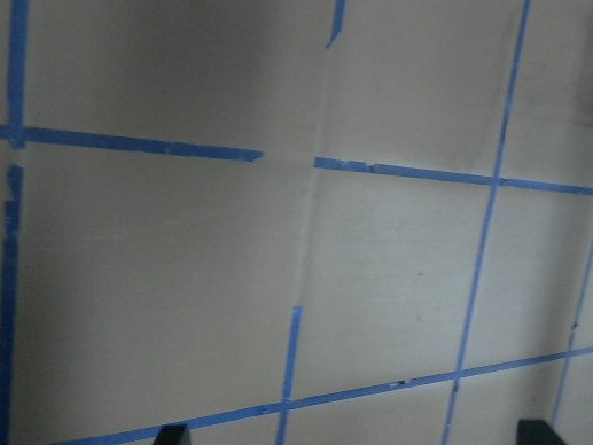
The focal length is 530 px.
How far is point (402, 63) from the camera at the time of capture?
20.23 inches

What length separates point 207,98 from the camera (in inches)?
16.68

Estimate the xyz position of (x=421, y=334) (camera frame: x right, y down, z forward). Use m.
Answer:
(0.142, 0.127, 0.596)

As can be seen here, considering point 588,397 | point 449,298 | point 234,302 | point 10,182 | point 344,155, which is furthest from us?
point 588,397

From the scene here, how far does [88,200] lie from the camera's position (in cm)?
39.2

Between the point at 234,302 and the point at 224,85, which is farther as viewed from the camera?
the point at 234,302

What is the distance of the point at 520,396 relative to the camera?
720mm

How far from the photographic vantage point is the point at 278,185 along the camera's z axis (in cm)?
46.9

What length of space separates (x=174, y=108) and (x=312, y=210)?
15.4cm

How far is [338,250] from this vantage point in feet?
1.691

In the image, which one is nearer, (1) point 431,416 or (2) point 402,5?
(2) point 402,5

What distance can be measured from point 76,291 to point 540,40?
1.814 feet

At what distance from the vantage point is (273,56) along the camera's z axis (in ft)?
1.463

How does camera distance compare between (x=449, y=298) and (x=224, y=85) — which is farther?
(x=449, y=298)

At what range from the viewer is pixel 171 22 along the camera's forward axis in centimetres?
40.0

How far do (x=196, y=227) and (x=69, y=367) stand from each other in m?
0.144

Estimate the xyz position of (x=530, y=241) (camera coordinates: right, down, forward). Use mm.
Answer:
(297, 24, 667)

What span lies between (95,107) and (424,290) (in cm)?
38.4

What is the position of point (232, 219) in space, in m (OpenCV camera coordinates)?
(-0.054, -0.002, 0.452)

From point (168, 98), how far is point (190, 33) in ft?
0.168

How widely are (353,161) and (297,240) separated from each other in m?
0.093

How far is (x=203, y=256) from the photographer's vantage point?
0.445 meters

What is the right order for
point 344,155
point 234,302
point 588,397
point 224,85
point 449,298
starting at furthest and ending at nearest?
point 588,397 → point 449,298 → point 344,155 → point 234,302 → point 224,85
